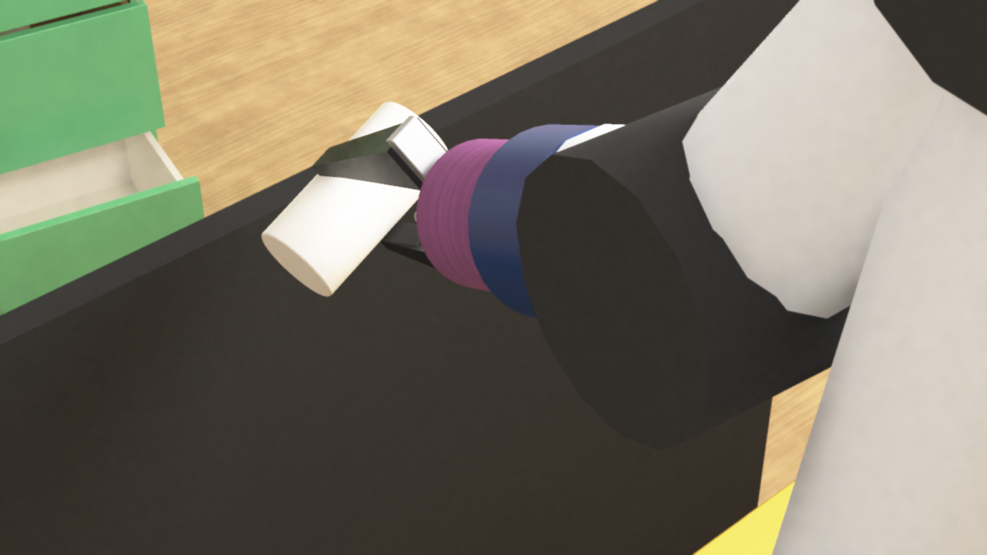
Compared with the cylinder at x=338, y=219, pixel x=156, y=7 is farther from the lens by 2030 millimeters.
The camera depth at pixel x=791, y=390 is 2050 millimeters.
From the cylinder at x=338, y=219 to pixel x=949, y=99 it is 405 millimeters.
Pixel x=877, y=176 has a depth from the camera of 409 millimeters.
Measured in 3D, the distance from pixel x=156, y=7 to pixel x=663, y=504 is 1672 millimeters.
The Euclidean distance from pixel x=864, y=257 to pixel x=877, y=176 measures 39 millimeters.
